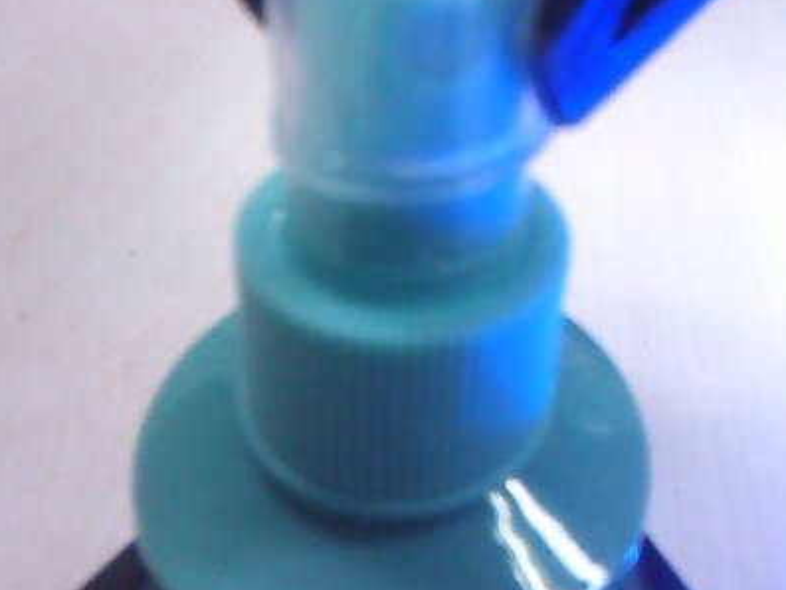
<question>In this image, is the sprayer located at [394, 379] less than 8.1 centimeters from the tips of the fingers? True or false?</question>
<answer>True</answer>
